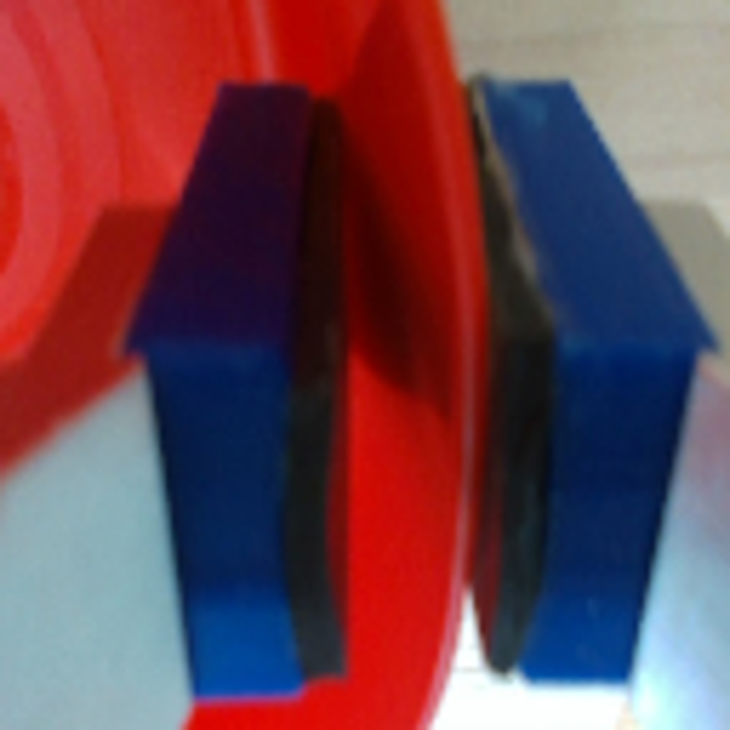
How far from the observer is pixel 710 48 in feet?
0.34

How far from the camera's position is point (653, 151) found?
0.367 ft

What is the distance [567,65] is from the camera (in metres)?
0.10

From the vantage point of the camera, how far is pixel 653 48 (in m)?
0.10

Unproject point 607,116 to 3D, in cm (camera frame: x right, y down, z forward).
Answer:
(3.6, -2.8, 10.7)

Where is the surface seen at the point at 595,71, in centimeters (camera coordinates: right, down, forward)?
(3.3, -3.2, 10.3)

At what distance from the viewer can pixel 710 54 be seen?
106mm

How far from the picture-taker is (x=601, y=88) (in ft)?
0.34

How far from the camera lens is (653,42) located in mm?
102

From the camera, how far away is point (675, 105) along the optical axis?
0.357 feet

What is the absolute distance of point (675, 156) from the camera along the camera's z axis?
113 mm

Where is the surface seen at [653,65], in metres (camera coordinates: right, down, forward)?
(0.042, -0.033, 0.104)
